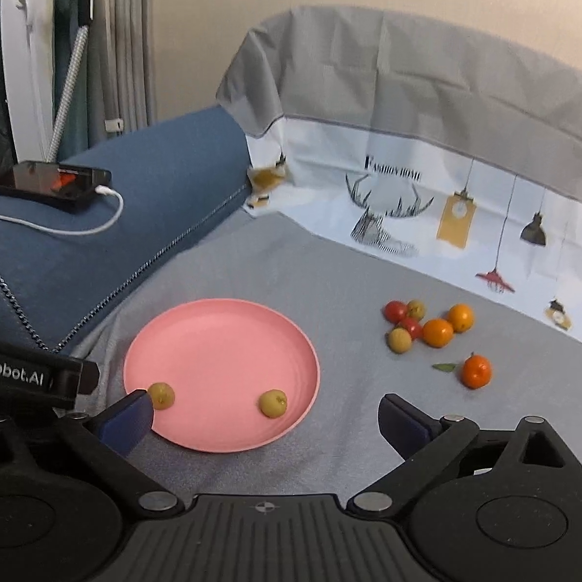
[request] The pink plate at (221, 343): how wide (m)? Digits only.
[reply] 0.197
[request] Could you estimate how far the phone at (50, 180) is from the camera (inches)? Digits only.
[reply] 13.7
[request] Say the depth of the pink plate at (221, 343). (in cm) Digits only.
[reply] 40.7
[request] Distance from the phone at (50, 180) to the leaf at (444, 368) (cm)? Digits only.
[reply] 52.0
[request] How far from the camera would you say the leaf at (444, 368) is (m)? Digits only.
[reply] 0.409
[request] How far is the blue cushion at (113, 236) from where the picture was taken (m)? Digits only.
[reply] 0.385
